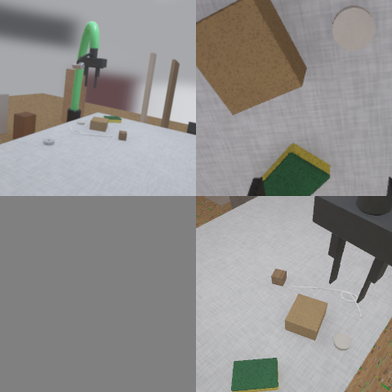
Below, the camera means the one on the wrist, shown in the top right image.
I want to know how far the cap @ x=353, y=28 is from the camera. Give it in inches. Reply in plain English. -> The distance between the camera and the cap @ x=353, y=28 comes out to 10.9 inches.
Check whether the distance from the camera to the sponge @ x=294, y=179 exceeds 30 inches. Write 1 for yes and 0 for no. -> 0
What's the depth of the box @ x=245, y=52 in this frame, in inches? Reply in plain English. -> From the viewpoint of this photo, the box @ x=245, y=52 is 10.5 inches away.
